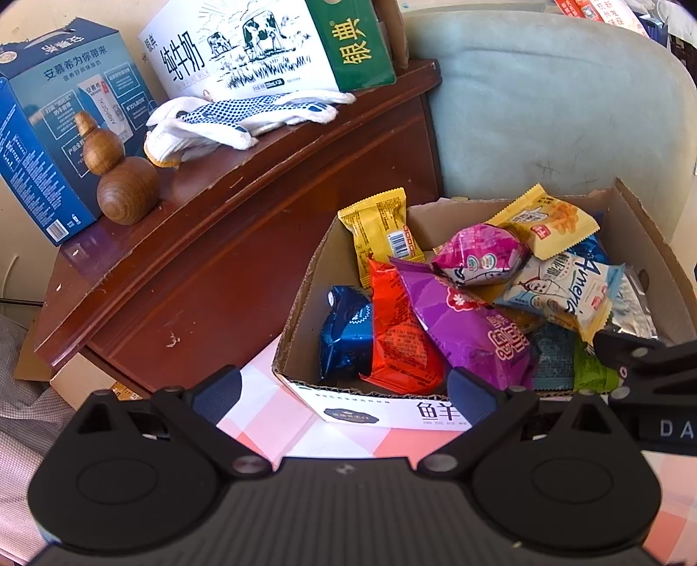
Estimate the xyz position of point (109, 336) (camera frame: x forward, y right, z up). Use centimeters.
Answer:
(21.5, -19.3, -3.6)

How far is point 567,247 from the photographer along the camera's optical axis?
0.624ft

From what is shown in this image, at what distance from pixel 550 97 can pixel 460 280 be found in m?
0.21

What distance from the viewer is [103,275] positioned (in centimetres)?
18.3

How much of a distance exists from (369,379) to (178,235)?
164 millimetres

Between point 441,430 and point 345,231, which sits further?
point 345,231

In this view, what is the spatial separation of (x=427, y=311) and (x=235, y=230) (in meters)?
0.17

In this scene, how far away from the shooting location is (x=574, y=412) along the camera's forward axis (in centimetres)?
6.9

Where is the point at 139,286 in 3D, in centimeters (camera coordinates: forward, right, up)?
(20.5, -15.1, 0.5)

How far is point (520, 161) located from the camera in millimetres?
301

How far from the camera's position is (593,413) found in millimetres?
68

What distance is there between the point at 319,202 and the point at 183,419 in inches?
10.04

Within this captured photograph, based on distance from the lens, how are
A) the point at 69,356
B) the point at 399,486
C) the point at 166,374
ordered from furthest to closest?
the point at 166,374 → the point at 69,356 → the point at 399,486

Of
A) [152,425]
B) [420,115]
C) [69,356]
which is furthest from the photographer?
[420,115]

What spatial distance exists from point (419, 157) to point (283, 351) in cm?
28.1

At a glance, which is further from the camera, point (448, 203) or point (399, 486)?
point (448, 203)

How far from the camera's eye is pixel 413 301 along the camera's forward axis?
0.18 meters

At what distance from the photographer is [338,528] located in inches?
1.69

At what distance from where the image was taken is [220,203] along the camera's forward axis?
22.0 cm

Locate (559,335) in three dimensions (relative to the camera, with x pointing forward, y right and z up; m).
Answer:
(0.204, 0.161, -0.032)

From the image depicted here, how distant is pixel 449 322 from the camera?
170 mm

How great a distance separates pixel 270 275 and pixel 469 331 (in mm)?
196
